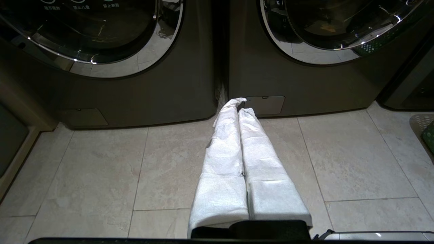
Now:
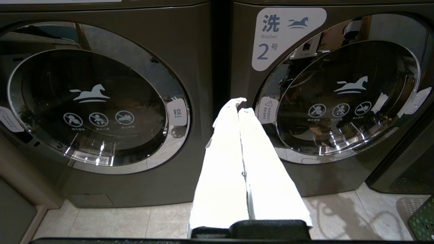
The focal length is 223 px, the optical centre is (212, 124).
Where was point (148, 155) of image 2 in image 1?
[138, 50]
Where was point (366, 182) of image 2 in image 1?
[376, 100]
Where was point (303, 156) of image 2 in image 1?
[316, 51]
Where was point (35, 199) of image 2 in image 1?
[26, 118]
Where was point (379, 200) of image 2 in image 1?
[391, 117]
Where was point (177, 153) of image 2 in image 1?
[169, 50]
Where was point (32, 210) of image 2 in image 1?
[23, 131]
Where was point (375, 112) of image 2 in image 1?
out of view
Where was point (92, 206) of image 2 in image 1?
[87, 127]
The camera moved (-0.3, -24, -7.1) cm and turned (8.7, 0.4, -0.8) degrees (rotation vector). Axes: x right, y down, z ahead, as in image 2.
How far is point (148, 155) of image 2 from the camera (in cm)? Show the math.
In image 1: (138, 50)
Lens distortion: small
With the camera's turn undone = (138, 50) rotated by (-8.7, -0.4, 0.8) degrees = (140, 85)
Disparity in y = 85 − 155 = -70 px
Pixels from centre = 85 − 124 = -39 px
Depth = (focal length × move down − pixels from centre × move ahead) ÷ disparity = (223 × (-24) − (-39) × (-7.1)) ÷ (-70) = (-5352 − 276.9) ÷ (-70) = -5628.9 ÷ (-70) = 80.4 cm
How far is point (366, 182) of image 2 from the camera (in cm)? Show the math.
In image 1: (376, 100)
Lens distortion: small
With the camera's turn undone = (376, 100) rotated by (-8.7, -0.4, 0.8) degrees = (373, 136)
Disparity in y = 136 − 182 = -46 px
Pixels from centre = 136 − 124 = 12 px
Depth = (focal length × move down − pixels from centre × move ahead) ÷ disparity = (223 × (-24) − 12 × (-7.1)) ÷ (-46) = (-5352 − (-85.2)) ÷ (-46) = -5266.8 ÷ (-46) = 114.5 cm
